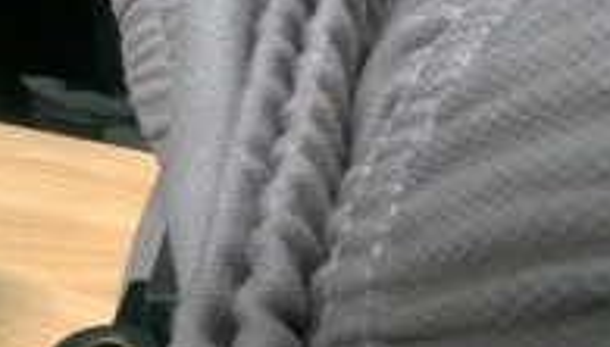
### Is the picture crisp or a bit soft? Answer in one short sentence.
The picture is a bit soft and blurry.

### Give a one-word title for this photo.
Fabric

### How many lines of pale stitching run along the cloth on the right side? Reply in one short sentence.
There are two lines of pale stitching.

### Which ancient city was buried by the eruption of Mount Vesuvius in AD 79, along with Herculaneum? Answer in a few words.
Pompeii

### Is the surface at (61, 192) nearer the camera than the garment at (530, 248) is?
nope

